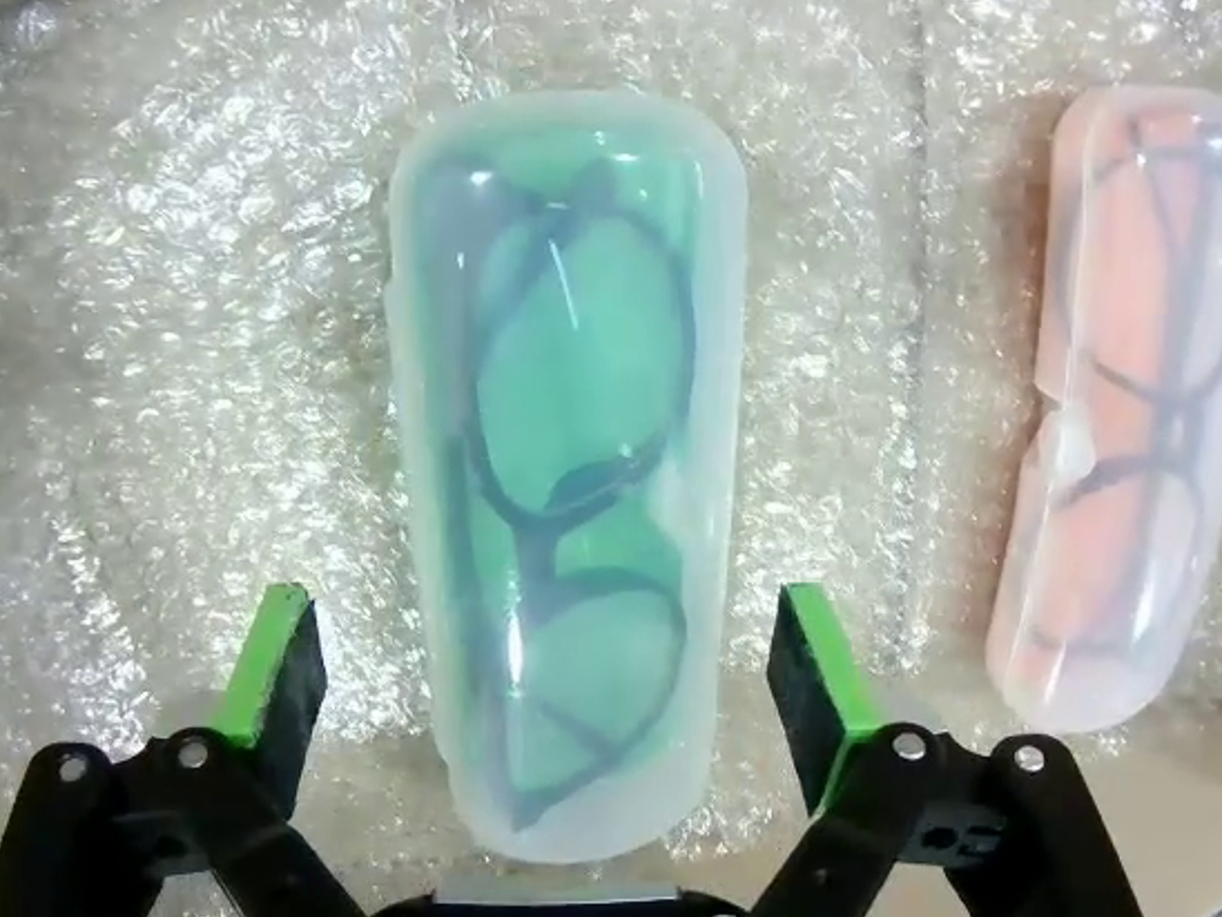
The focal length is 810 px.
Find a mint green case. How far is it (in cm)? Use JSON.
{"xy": [556, 451], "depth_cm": 14.0}
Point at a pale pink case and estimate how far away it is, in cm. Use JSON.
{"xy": [1136, 411], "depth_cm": 15.8}
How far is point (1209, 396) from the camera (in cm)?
15.6
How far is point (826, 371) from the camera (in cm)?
16.5
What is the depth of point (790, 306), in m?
0.159
